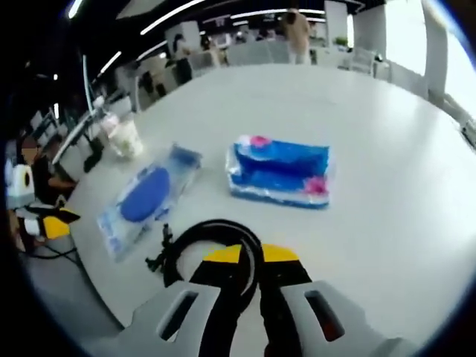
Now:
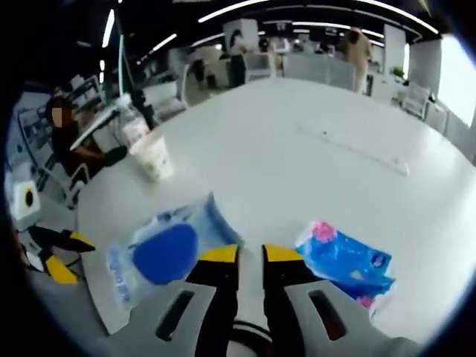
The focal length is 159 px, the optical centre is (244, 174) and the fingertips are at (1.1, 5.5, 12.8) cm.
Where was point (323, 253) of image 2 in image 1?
[263, 153]
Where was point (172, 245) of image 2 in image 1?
[151, 187]
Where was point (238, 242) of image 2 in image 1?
[199, 158]
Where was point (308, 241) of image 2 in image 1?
[247, 147]
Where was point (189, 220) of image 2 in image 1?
[161, 165]
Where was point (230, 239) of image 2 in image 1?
[192, 160]
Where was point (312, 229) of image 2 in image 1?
[249, 140]
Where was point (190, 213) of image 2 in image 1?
[162, 161]
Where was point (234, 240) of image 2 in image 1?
[194, 159]
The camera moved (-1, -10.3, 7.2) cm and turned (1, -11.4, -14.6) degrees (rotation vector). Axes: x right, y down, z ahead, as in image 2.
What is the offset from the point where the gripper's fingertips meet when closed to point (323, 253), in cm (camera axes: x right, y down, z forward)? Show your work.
Match in image 1: (263, 153)
Lens distortion: too large to triangulate
Depth by eye ≈ 14.7 cm
Right of the camera ≈ 8.9 cm
Down from the camera ≈ 8.9 cm
Offset = (right, down, depth) - fingertips = (8.9, 8.9, 14.7) - (1.1, 5.5, 12.8) = (7.8, 3.4, 1.9) cm
Would closing now pinch that exact spot? no
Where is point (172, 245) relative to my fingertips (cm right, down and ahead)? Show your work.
Match in image 1: (151, 187)
Lens distortion: too large to triangulate
Depth by eye ≈ 17.5 cm
Right of the camera ≈ -9.3 cm
Down from the camera ≈ 9.2 cm
Offset = (right, down, depth) - fingertips = (-9.3, 9.2, 17.5) - (1.1, 5.5, 12.8) = (-10.4, 3.7, 4.7) cm
Would closing now pinch that exact spot? no
